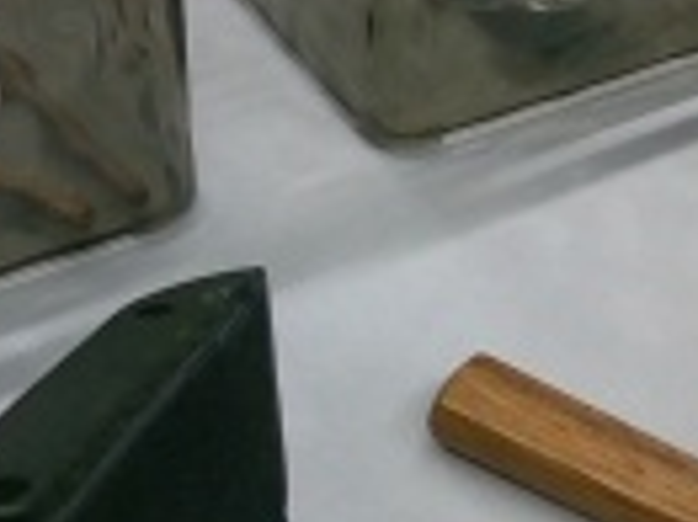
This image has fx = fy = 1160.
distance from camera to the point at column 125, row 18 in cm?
The point at column 125, row 18 lies at roughly 19.3 cm from the camera.

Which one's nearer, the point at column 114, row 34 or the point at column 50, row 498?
Of the two, the point at column 114, row 34 and the point at column 50, row 498, the one nearest the camera is the point at column 50, row 498.

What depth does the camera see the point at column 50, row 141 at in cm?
Relative to the camera, the point at column 50, row 141 sits at a depth of 20.2 cm.

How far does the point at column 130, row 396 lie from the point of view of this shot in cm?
The distance between the camera and the point at column 130, row 396 comes out to 8.1 cm.

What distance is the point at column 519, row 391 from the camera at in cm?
Looking through the camera, the point at column 519, row 391 is about 18.6 cm away.

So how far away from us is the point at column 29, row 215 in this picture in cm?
The range from the camera to the point at column 29, row 215 is 21.0 cm.

